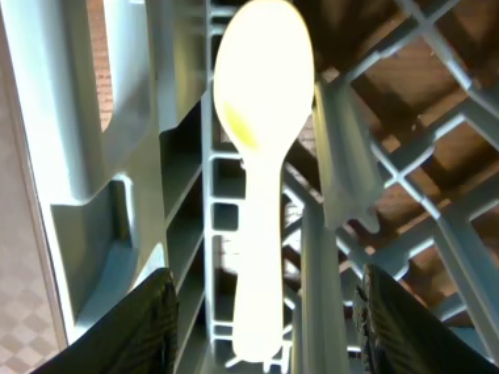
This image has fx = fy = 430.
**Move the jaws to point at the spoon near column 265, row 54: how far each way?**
right 0.1 in and up 1.7 in

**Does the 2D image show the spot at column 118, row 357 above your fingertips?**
no

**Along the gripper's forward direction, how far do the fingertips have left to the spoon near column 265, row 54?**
~2.3 in

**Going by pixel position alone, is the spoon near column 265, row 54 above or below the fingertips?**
above

